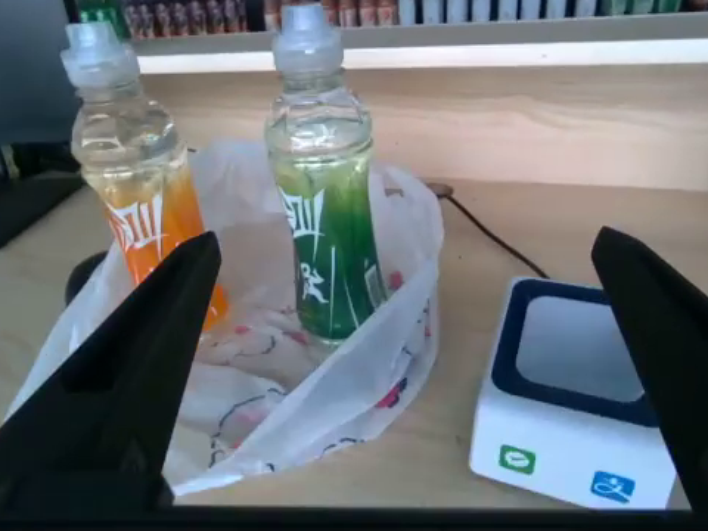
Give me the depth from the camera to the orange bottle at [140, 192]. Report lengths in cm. about 34.3 centimetres
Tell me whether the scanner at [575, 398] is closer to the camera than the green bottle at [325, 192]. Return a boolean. true
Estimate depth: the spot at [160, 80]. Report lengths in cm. about 73.6 centimetres
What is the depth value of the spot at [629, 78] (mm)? about 531 millimetres
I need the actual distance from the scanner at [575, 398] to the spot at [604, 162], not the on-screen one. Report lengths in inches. about 16.9 inches
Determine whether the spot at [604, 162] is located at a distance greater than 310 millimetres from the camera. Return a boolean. true
